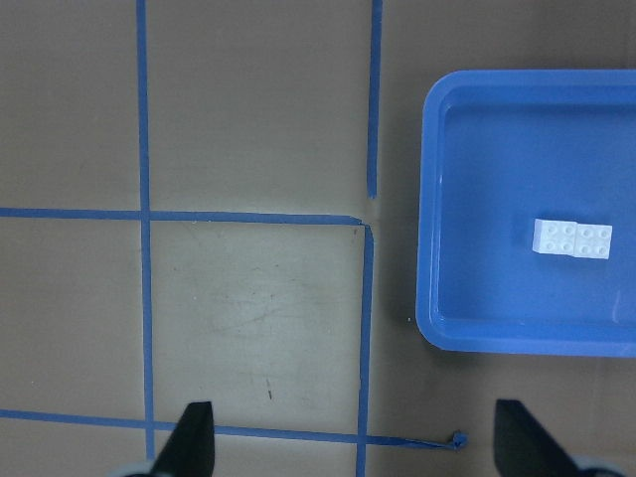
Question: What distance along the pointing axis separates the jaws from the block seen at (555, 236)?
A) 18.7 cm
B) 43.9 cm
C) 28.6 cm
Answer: C

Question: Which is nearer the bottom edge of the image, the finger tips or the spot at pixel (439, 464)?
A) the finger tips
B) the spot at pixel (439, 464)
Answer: B

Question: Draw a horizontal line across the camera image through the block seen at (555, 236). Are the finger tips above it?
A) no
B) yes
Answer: A

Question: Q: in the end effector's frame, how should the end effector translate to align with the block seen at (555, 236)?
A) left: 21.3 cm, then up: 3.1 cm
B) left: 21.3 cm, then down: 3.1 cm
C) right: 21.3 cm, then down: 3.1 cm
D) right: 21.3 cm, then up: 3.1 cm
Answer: D

